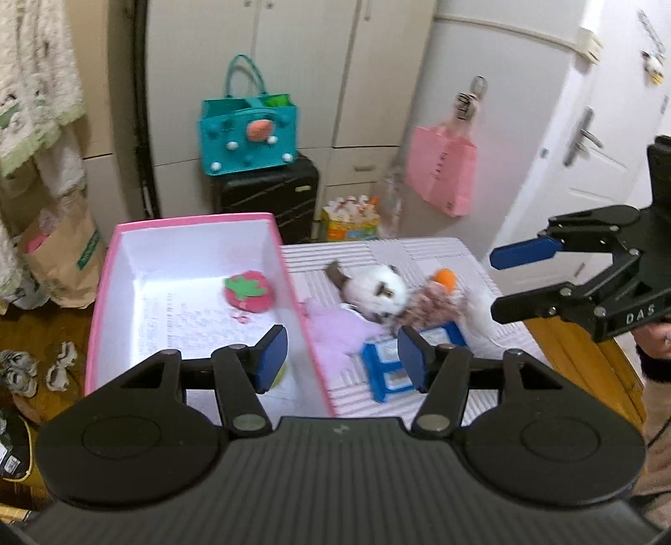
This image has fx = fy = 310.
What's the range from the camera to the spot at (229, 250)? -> About 39.6 centimeters
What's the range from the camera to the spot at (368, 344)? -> About 38.3 centimeters
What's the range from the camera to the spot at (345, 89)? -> About 104.6 centimeters
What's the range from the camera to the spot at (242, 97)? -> About 89.6 centimeters
